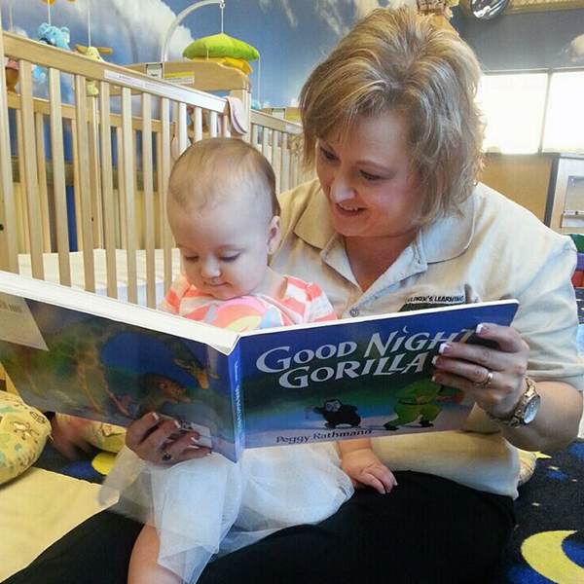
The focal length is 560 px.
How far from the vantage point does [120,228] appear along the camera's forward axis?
247cm

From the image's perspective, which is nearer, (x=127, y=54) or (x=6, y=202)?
(x=6, y=202)

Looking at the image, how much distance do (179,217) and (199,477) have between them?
0.30 m

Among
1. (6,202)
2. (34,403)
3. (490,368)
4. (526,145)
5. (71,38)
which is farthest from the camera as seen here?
(526,145)

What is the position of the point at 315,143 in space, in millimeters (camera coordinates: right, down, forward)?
(34, -212, 799)

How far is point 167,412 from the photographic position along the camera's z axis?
56 centimetres

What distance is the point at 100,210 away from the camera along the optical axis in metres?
2.11

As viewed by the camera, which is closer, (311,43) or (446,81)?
(446,81)

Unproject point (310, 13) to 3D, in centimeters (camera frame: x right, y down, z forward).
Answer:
(12, -178, 357)

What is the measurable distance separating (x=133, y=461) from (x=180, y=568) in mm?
162

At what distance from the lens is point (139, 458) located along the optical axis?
2.20 feet

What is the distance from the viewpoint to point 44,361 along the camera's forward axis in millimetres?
559

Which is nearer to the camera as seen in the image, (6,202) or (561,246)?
(561,246)

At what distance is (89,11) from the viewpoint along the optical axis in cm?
216

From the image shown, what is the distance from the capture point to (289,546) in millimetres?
603

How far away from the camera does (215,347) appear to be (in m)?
0.43

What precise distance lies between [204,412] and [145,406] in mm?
77

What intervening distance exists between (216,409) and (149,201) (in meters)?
1.36

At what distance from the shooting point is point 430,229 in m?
0.77

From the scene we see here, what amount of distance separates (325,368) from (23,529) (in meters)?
0.65

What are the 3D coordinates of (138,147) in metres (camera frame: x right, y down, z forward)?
(-0.73, -0.69, 2.69)

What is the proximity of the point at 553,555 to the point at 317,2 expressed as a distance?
3.53 m

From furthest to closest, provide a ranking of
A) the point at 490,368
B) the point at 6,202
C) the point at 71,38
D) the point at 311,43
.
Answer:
the point at 311,43 > the point at 71,38 > the point at 6,202 > the point at 490,368
